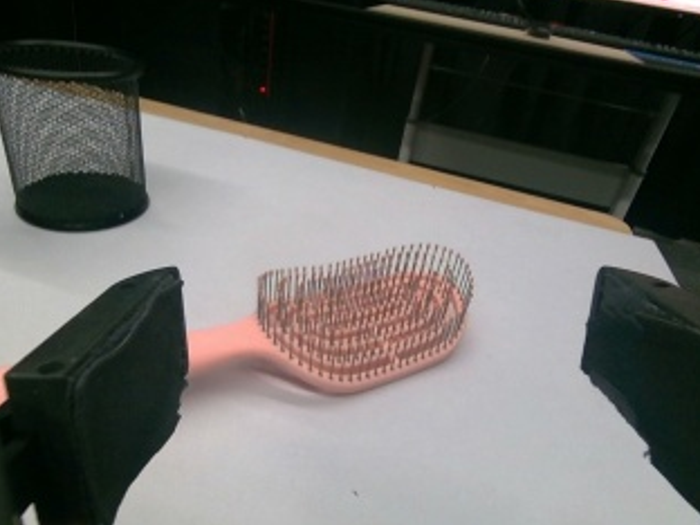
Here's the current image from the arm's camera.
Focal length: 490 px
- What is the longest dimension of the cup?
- 12.3 centimetres
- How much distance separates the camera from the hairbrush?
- 26.0 centimetres
